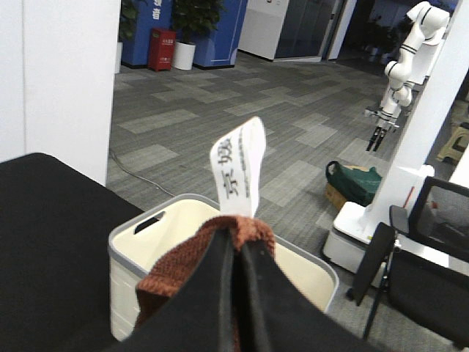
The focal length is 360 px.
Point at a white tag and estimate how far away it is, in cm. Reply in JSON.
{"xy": [237, 154], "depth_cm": 13.3}
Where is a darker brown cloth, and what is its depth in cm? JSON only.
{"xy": [174, 267], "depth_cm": 12.0}
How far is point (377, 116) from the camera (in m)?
1.945
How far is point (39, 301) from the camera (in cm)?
70.2
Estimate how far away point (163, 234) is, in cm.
75.4
